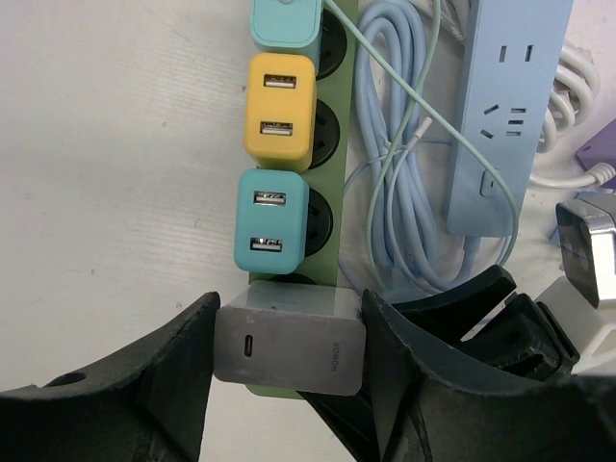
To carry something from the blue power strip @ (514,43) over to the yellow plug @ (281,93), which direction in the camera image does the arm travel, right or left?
Left
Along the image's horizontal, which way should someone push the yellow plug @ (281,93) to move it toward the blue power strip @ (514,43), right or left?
Right
